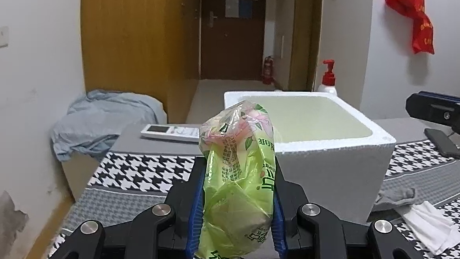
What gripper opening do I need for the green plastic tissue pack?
2.9cm

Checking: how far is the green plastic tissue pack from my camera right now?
11.0cm

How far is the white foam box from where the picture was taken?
20.1cm

